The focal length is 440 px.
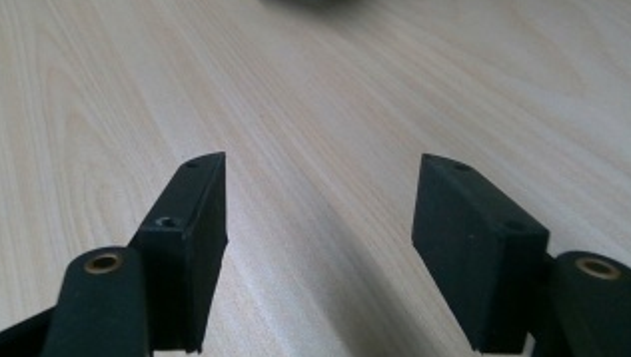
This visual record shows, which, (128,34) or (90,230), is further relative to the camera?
(128,34)

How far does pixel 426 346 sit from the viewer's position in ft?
0.43

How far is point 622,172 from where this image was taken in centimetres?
13.9

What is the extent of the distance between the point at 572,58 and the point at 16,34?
0.29 metres

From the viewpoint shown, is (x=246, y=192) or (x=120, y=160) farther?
(x=120, y=160)

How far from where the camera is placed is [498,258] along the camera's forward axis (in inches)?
2.86

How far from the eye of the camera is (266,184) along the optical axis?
0.542 feet

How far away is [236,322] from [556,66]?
0.466 ft

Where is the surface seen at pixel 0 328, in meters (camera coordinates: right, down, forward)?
(-0.126, 0.060, 0.166)

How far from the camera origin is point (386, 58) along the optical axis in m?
0.18

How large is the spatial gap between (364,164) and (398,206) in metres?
0.02

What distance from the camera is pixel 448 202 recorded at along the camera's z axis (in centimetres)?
9.0

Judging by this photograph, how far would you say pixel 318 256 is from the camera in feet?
0.49

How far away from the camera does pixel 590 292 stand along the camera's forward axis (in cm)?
6.5

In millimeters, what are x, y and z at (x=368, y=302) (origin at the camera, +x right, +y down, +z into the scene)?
(16, 38, 140)

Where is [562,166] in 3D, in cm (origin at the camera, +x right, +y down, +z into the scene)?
(7.8, -0.4, 14.4)

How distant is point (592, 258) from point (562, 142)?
8.6 centimetres

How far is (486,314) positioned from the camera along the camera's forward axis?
0.252 ft

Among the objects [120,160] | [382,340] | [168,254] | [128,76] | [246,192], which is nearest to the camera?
[168,254]

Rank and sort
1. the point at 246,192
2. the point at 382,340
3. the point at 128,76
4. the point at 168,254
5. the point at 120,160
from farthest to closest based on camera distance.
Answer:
the point at 128,76 > the point at 120,160 > the point at 246,192 > the point at 382,340 > the point at 168,254

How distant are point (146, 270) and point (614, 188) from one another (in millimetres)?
135

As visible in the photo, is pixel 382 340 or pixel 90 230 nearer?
pixel 382 340

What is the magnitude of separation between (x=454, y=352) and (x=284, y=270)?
57 mm
